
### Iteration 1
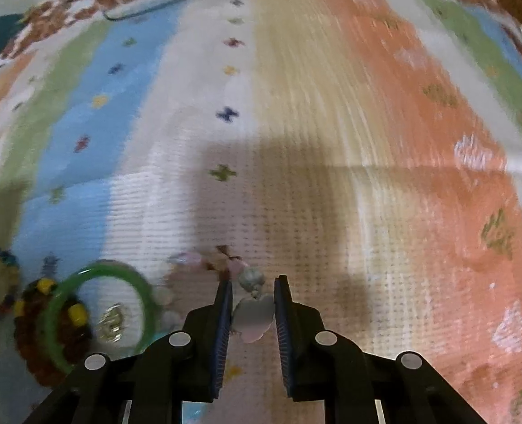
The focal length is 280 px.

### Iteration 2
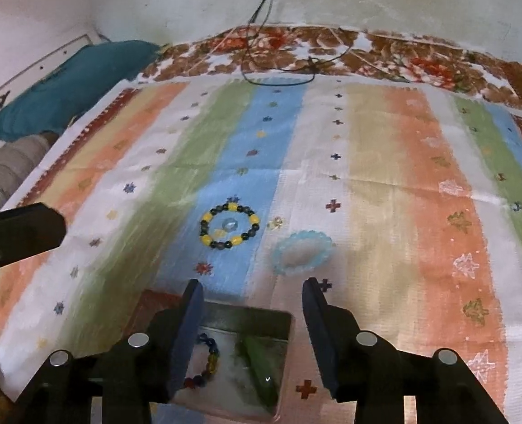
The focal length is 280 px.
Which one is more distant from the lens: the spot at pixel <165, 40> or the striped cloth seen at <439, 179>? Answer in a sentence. Of the spot at pixel <165, 40> and the striped cloth seen at <439, 179>, the one with the larger depth is the spot at pixel <165, 40>.
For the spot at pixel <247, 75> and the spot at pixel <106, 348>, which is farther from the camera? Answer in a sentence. Comparing the spot at pixel <106, 348> and the spot at pixel <247, 75>, the more distant object is the spot at pixel <247, 75>.
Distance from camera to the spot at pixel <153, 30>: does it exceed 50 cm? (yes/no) yes
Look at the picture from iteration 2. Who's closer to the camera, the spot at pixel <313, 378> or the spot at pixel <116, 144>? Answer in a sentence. Of the two, the spot at pixel <313, 378> and the spot at pixel <116, 144>, the one nearest the camera is the spot at pixel <313, 378>.
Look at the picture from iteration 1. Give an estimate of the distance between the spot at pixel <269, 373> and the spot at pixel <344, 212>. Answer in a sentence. Taking depth into account, the spot at pixel <269, 373> and the spot at pixel <344, 212> are 9.7 cm apart.
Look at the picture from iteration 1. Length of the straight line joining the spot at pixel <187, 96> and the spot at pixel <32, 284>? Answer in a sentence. The vector from the spot at pixel <187, 96> to the spot at pixel <32, 284> has a length of 19.8 cm.
